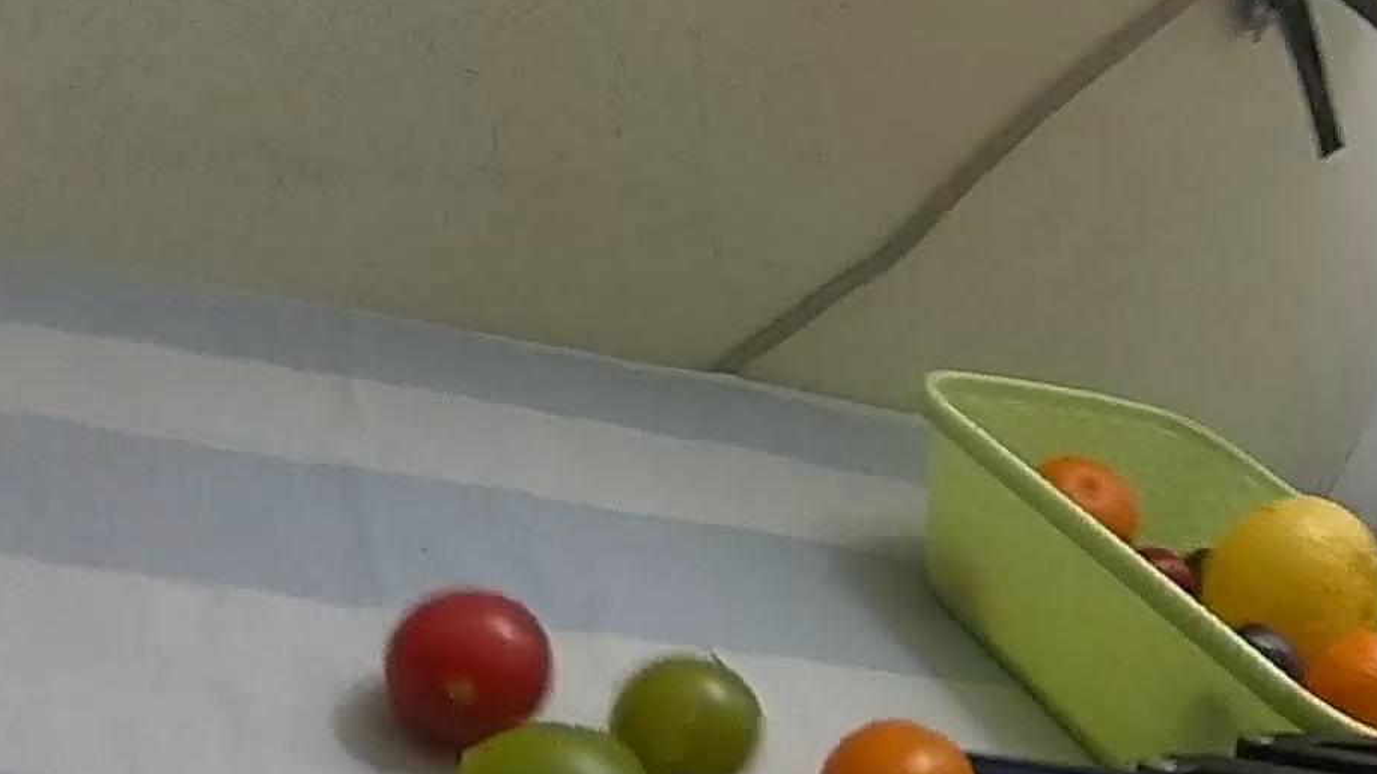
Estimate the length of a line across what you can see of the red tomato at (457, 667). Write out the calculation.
Actual size: about 3.0 cm
Endpoints: (387, 700), (544, 628)
Size in pixels = sqrt((544 - 387)^2 + (700 - 628)^2) = 173 px
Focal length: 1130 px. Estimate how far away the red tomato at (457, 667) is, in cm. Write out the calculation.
Distance from the camera = focal length * actual size / size in pixels = 1130 * 3.0 / 173 = 19.6 cm
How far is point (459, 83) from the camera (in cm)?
35.8
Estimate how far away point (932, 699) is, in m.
0.266
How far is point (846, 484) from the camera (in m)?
0.372
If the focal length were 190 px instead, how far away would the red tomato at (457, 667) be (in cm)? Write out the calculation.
Distance from the camera = focal length * actual size / size in pixels = 190 * 3.0 / 173 = 3.3 cm
